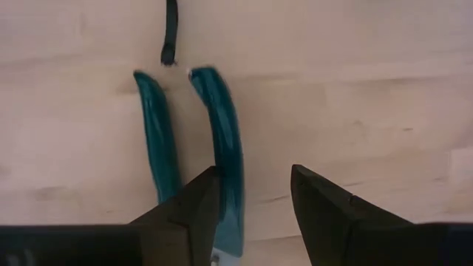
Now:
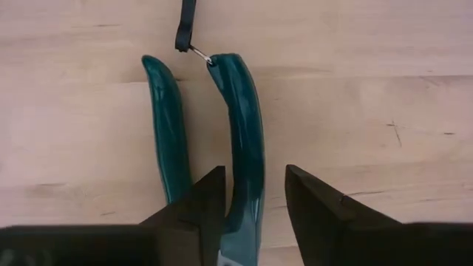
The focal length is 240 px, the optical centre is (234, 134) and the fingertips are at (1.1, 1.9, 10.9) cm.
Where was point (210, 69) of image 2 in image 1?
[191, 81]
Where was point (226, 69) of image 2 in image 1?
[204, 81]
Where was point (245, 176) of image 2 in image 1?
[227, 172]
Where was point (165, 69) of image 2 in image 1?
[154, 81]
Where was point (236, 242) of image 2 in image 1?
[222, 233]
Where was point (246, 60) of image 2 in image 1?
[223, 71]
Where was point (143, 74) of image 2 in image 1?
[135, 86]
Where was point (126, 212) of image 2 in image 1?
[121, 212]
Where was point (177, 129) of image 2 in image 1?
[166, 133]
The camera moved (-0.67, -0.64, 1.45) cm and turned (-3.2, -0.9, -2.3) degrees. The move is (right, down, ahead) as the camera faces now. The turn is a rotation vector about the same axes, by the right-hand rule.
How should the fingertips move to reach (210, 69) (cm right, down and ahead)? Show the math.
Match in image 1: (191, 81)
Lens distortion: small
With the camera's turn undone = (191, 81) rotated by (3.2, 0.9, 2.3) degrees = (197, 65)
Shift in x = 197 − 210 = -13 px
Pixels from centre = 197 − 234 = -37 px
Depth = (focal length × move right − pixels from centre × move ahead) / shift = (240 × (-0.67) − (-37) × 1.45) / (-13) = (-160.8 − (-53.65)) / (-13) = -107.15 / (-13) = 8.2 cm
Right of the camera = (x − centre x) × depth / focal length = (210 − 234) × 8.2 / 240 = -0.8 cm
Down from the camera = (y − centre y) × depth / focal length = (69 − 134) × 8.2 / 240 = -2.2 cm
From the fingertips = (right, down, depth) − fingertips = (-0.8, -2.2, 8.2) − (1.1, 1.9, 10.9) = (-1.9, -4.1, -2.7) cm
Between the fingers? no
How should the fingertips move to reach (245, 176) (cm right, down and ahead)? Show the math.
Match in image 1: (227, 172)
Lens distortion: small
With the camera's turn undone = (227, 172) rotated by (3.2, 0.9, 2.3) degrees = (230, 158)
Shift in y = 158 − 176 = -18 px
Pixels from centre = 158 − 134 = 24 px
Depth = (focal length × move down − pixels from centre × move ahead) / shift = (240 × (-0.64) − 24 × 1.45) / (-18) = (-153.6 − 34.8) / (-18) = -188.4 / (-18) = 10.5 cm
Right of the camera = (x − centre x) × depth / focal length = (245 − 234) × 10.5 / 240 = 0.5 cm
Down from the camera = (y − centre y) × depth / focal length = (176 − 134) × 10.5 / 240 = 1.8 cm
From the fingertips = (right, down, depth) − fingertips = (0.5, 1.8, 10.5) − (1.1, 1.9, 10.9) = (-0.6, -0.1, -0.4) cm
Between the fingers? yes
